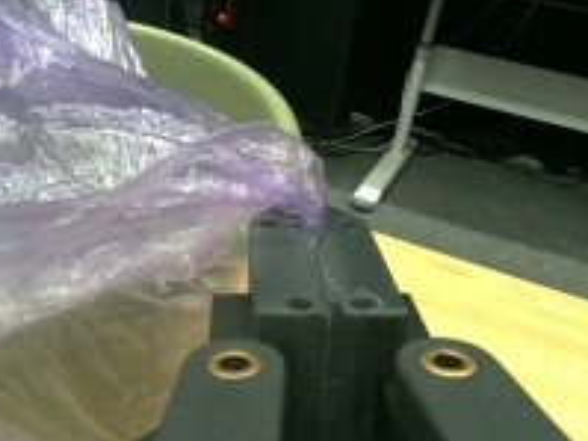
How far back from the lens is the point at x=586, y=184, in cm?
approximately 216.1 cm

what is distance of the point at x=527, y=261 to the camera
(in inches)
approximately 68.4 in

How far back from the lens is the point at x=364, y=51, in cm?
approximately 189.0 cm

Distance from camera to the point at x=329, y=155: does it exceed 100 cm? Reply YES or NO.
YES

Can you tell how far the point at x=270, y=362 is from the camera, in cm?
approximately 7.0 cm

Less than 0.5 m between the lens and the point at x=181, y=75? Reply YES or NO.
YES

